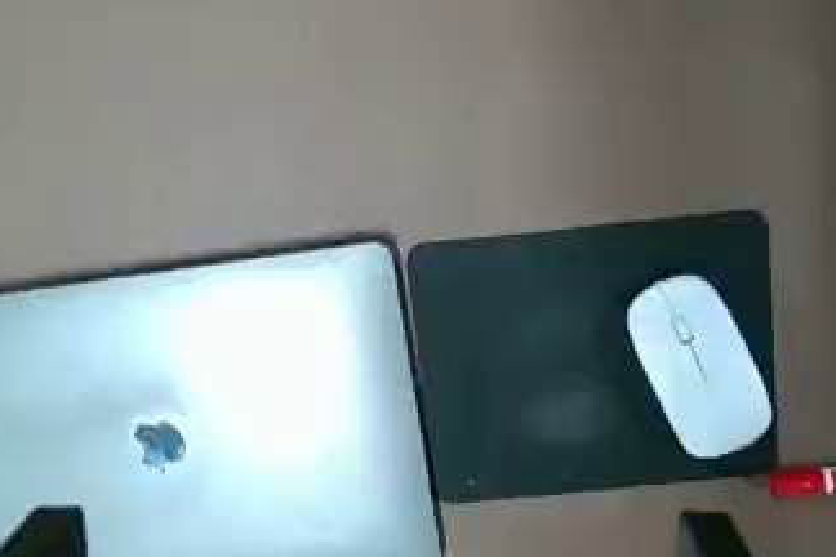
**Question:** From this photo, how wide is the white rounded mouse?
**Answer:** 57 millimetres

